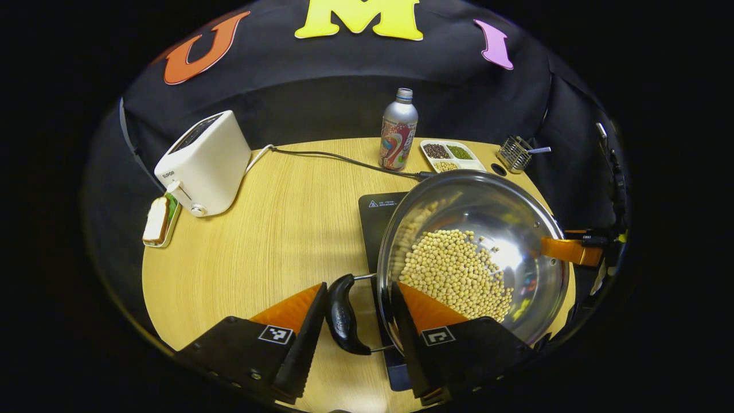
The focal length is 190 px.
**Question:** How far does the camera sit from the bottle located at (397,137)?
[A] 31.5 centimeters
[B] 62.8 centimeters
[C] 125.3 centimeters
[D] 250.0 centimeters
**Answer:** A

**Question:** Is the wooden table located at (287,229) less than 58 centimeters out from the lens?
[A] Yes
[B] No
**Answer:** A

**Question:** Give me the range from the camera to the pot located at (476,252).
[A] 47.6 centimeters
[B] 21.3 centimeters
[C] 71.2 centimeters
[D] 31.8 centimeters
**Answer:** B

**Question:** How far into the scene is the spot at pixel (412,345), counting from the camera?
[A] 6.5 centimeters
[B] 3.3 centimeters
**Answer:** A

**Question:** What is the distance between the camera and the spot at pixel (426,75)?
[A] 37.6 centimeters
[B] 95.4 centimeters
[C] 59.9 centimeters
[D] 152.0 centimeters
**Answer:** A

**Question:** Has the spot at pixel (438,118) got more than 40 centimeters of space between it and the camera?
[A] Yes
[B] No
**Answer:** A

